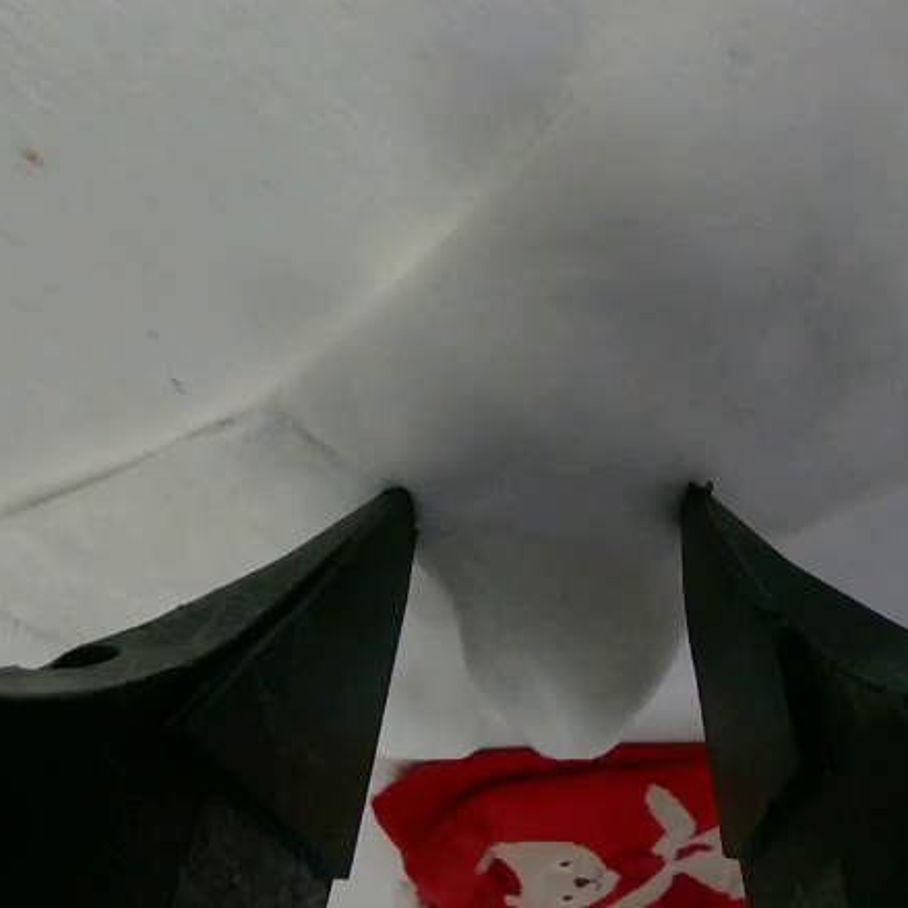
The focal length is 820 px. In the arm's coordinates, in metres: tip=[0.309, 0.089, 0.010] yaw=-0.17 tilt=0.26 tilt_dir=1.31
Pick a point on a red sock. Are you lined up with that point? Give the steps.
Red sock: pixel (578, 857)
Spot straight below the gripper: (543, 508)
Offset right in the image ≈ 0.006 m
Offset up in the image ≈ -0.112 m
Image right, in the arm's axes = (cos(yaw), sin(yaw)) = (cos(-0.17), sin(-0.17)) = (0.986, -0.169)
Image up, in the arm's axes = (-sin(yaw), cos(yaw)) = (0.169, 0.986)
Move = offset right · image right + offset up · image up = 0.006 · (0.986, -0.169) + (-0.112) · (0.169, 0.986) = (-0.013, -0.111) m
Goal = tip + move = (0.309, 0.089) + (-0.013, -0.111) = (0.296, -0.022) m
Distance to move = √((-0.013)² + (-0.111)²) = 0.112 m
Lined up (within 0.02 m)? 0.112 ≥ 0.02, so no
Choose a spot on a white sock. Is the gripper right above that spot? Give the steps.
White sock: pixel (722, 226)
Spot straight below the gripper: (543, 508)
Offset right in the image ≈ 0.027 m
Offset up in the image ≈ 0.054 m
Image right, in the arm's axes = (cos(yaw), sin(yaw)) = (cos(-0.17), sin(-0.17)) = (0.986, -0.169)
Image up, in the arm's axes = (-sin(yaw), cos(yaw)) = (0.169, 0.986)
Move = offset right · image right + offset up · image up = 0.027 · (0.986, -0.169) + 0.054 · (0.169, 0.986) = (0.036, 0.049) m
Goal = tip + move = (0.309, 0.089) + (0.036, 0.049) = (0.345, 0.138) m
Distance to move = √(0.036² + 0.049²) = 0.061 m
Lined up (within 0.02 m)? 0.061 ≥ 0.02, so no
